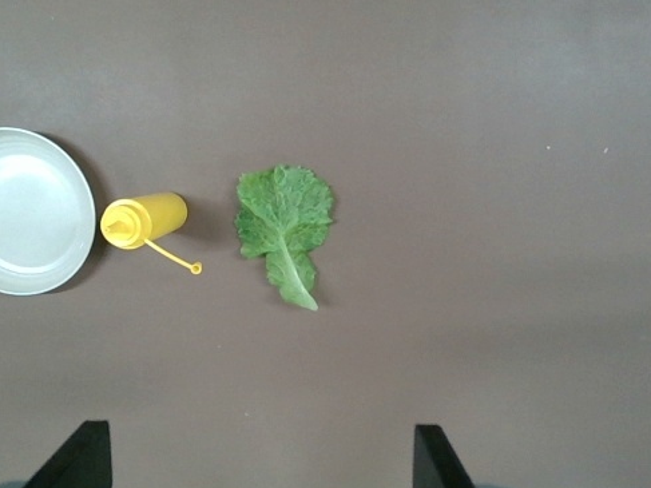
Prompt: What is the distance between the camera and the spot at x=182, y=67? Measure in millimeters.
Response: 586 millimeters

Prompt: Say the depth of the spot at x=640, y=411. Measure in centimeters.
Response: 65.9 centimeters

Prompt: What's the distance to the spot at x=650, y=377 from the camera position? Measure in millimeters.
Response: 651 millimeters

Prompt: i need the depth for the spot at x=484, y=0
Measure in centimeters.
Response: 57.5 centimeters

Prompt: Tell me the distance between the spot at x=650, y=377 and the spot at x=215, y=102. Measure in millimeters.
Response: 624 millimeters

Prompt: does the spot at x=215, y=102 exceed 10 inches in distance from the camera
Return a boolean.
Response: True

